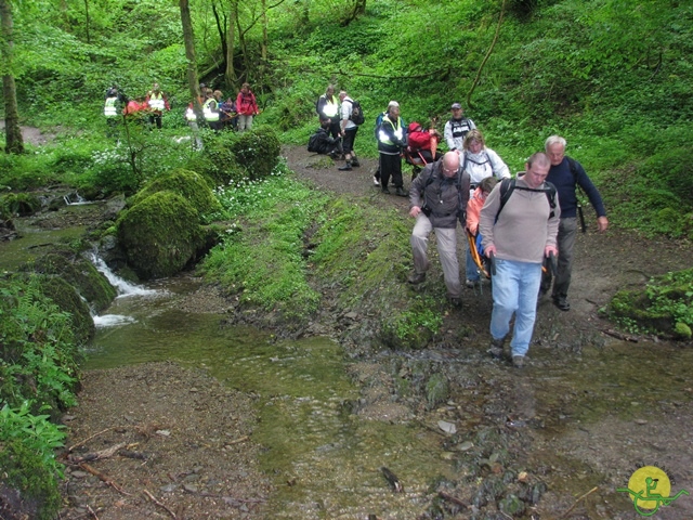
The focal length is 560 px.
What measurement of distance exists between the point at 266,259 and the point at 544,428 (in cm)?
592

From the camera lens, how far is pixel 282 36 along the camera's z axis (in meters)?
30.3

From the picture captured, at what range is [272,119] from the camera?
23.7 metres

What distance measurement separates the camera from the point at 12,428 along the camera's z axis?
3.89m

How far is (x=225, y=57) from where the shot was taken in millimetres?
27781

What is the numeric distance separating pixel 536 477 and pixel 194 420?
3101mm

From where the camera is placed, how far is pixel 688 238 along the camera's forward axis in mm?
8852

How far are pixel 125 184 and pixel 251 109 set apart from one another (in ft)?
17.4

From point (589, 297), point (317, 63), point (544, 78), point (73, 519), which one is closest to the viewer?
point (73, 519)

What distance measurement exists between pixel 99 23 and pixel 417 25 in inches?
668

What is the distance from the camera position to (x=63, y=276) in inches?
345

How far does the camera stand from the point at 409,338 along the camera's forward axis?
6793 millimetres

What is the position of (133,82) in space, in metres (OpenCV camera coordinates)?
(-5.09, -4.24, 13.41)

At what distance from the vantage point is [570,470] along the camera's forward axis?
14.5 feet

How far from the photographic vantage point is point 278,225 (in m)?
11.3

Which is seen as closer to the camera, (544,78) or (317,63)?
(544,78)

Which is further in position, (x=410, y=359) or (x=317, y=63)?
(x=317, y=63)

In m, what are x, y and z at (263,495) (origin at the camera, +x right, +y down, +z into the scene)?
(-0.63, 1.79, 4.25)

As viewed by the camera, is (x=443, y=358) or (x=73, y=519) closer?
(x=73, y=519)

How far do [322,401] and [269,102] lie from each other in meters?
22.3

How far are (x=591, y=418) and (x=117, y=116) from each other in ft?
42.7

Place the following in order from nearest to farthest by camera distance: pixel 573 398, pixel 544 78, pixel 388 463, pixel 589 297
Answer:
pixel 388 463, pixel 573 398, pixel 589 297, pixel 544 78

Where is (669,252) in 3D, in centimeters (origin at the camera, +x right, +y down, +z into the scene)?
(494, -11, 857)
